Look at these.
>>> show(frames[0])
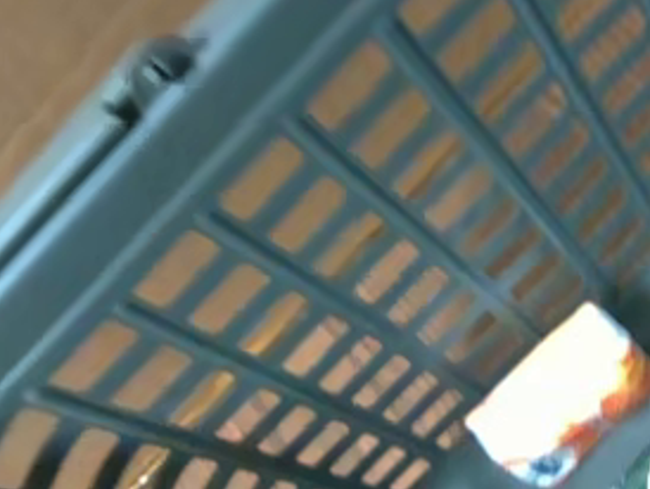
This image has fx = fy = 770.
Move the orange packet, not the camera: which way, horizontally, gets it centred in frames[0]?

left

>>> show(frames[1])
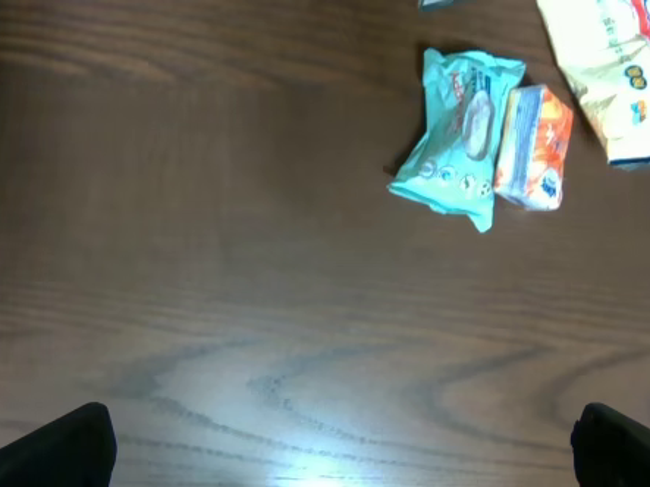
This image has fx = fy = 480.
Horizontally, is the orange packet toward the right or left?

right

